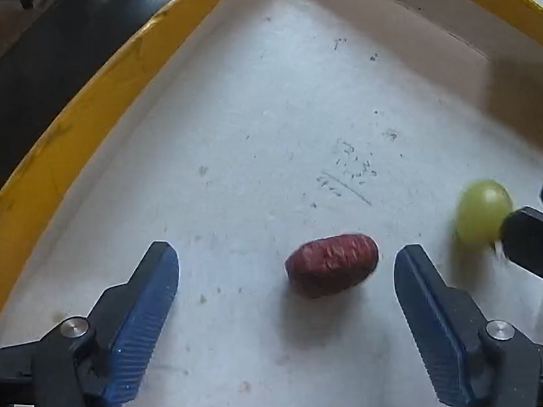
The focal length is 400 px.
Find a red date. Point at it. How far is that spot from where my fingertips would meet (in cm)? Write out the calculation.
Where the fingertips would meet: pixel (284, 259), depth ≈ 13.1 cm
Red date: pixel (332, 265), depth ≈ 11.4 cm
Ahead = object depth - fingertip depth = 11.4 - 13.1 = -1.7 cm
Right of the fingertips ≈ 1.4 cm
Down from the fingertips ≈ -0.2 cm
Distance = sqrt(ahead^2 + right^2 + down^2) = sqrt((-1.7)^2 + 1.4^2 + (-0.2)^2) = 2.2 cm
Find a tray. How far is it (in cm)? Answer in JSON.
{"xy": [46, 154], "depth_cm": 9.6}
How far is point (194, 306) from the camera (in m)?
0.121
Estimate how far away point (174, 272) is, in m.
0.116
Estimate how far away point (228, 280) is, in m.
0.126
